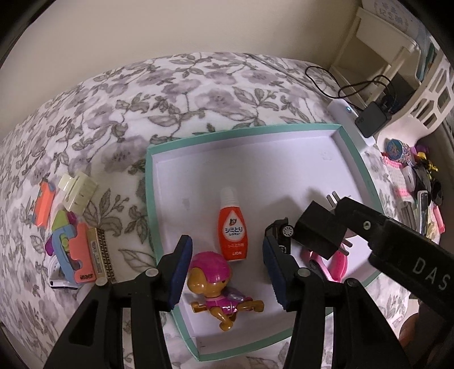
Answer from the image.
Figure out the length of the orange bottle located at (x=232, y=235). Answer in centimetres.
Roughly 7.5 centimetres

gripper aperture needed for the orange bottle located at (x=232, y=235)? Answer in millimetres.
Roughly 26 millimetres

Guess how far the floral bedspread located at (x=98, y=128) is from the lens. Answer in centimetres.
Roughly 21.6 centimetres

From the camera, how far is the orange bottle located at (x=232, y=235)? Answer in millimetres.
Roughly 162 millimetres

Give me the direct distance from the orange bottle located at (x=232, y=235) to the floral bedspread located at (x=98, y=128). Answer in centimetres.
Roughly 26.8 centimetres

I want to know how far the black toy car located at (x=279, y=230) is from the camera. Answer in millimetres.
Roughly 157 millimetres

